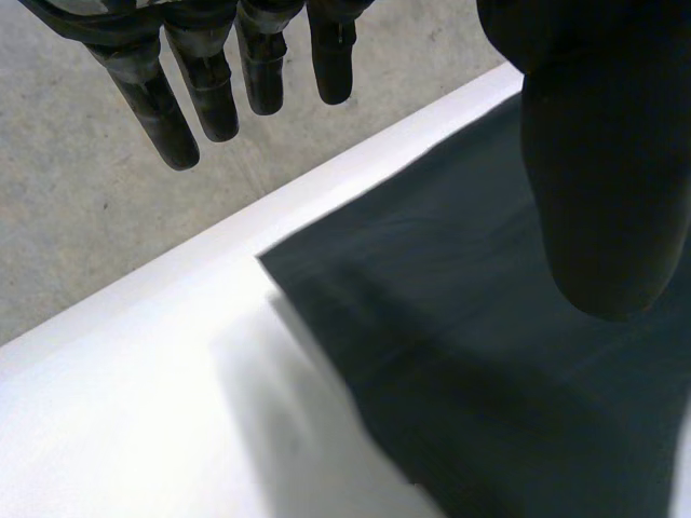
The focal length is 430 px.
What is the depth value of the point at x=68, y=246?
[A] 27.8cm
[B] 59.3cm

B

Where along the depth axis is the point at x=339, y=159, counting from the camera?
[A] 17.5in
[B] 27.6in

B

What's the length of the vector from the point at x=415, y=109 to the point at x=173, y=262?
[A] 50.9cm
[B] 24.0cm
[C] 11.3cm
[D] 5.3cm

A

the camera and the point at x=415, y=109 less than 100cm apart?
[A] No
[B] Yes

B

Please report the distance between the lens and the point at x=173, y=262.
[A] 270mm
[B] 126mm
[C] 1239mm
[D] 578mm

D

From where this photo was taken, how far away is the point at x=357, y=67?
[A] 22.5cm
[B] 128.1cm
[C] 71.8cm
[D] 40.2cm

C

